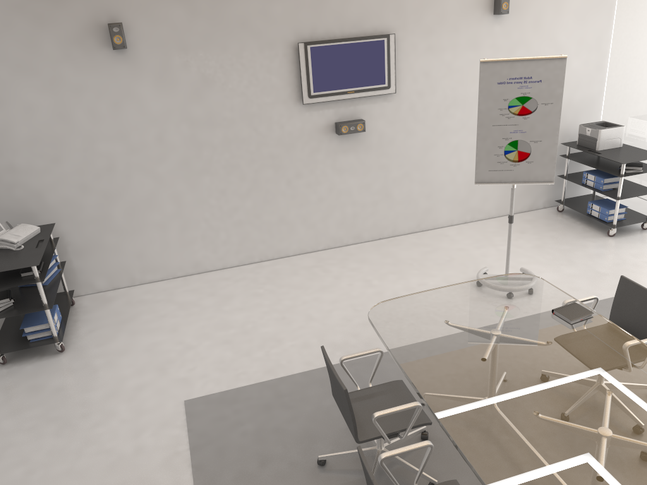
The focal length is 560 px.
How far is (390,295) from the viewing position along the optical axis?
533cm

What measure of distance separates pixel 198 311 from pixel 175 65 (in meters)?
2.30

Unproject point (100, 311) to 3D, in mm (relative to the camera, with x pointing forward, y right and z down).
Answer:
(5441, -2169, 666)

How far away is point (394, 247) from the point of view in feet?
20.7

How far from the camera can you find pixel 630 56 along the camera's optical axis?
623 cm

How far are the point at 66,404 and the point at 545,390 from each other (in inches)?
132

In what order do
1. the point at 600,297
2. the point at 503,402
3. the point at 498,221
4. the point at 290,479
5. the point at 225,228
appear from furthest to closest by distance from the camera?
the point at 498,221, the point at 225,228, the point at 600,297, the point at 290,479, the point at 503,402

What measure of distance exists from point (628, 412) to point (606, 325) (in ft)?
2.56

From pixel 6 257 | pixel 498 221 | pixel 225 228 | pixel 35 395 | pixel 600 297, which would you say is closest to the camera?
pixel 35 395

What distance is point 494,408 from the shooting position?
9.13 feet

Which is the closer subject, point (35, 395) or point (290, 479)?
point (290, 479)

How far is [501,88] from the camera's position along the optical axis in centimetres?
459

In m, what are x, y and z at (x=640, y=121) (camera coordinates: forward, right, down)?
(6.25, 3.54, -1.35)

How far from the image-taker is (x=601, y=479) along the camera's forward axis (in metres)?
2.35

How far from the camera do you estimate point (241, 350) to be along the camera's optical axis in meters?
4.67

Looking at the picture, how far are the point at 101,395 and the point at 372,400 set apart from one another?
219cm

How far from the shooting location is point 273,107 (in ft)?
18.4

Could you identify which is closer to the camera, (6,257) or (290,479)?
(290,479)

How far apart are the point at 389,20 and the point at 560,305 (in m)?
3.43

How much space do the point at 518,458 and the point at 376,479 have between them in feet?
3.63

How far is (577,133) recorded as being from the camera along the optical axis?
680 cm

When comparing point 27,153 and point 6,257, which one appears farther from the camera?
point 27,153

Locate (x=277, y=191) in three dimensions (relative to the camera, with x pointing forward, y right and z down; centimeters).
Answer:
(596, -49, -54)
